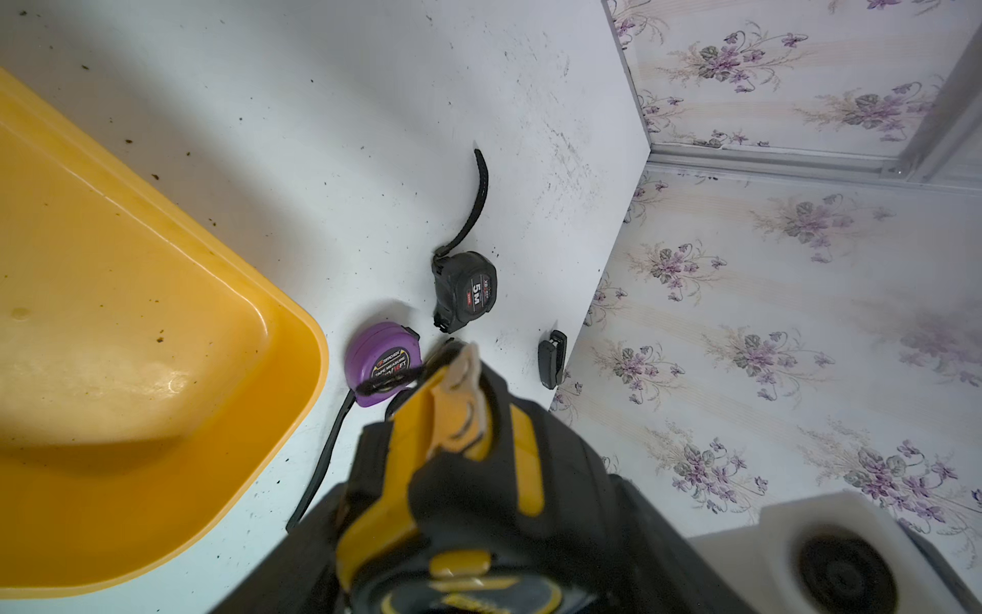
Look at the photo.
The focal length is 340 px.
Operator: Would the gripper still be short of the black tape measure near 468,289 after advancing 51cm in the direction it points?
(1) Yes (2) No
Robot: 2
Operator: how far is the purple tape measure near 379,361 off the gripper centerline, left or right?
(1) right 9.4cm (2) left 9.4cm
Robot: 2
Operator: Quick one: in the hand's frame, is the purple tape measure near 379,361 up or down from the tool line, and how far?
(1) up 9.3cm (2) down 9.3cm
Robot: 2
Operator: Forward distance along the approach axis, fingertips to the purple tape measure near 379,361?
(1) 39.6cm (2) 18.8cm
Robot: 2
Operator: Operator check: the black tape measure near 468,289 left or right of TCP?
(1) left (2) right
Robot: 1
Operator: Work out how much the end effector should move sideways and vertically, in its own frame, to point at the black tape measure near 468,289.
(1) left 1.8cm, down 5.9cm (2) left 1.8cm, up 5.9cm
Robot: 1
